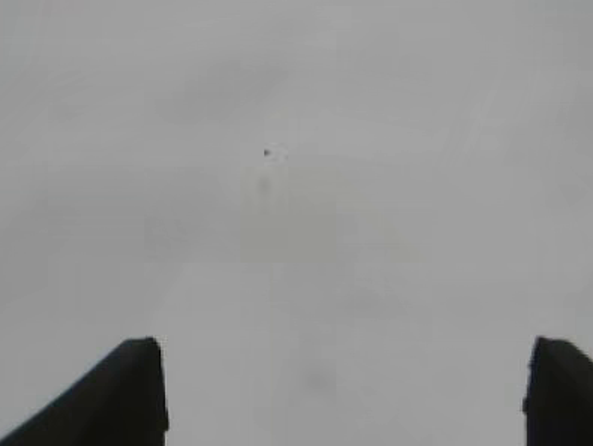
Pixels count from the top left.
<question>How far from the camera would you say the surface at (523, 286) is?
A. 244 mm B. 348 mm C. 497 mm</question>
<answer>B. 348 mm</answer>
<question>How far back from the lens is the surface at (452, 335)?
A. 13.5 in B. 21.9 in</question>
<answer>A. 13.5 in</answer>
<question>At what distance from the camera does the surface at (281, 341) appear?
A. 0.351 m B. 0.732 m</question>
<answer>A. 0.351 m</answer>
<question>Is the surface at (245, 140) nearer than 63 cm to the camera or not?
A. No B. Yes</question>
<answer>B. Yes</answer>
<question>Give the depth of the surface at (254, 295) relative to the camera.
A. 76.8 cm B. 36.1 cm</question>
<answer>B. 36.1 cm</answer>
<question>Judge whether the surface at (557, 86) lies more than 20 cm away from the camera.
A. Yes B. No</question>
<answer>A. Yes</answer>
